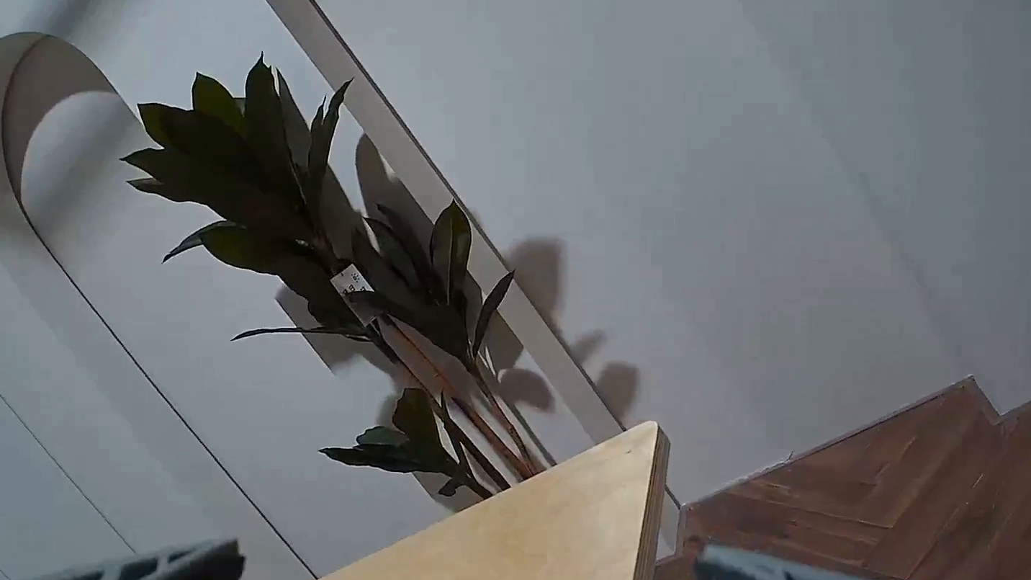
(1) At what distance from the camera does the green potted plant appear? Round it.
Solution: 138 centimeters
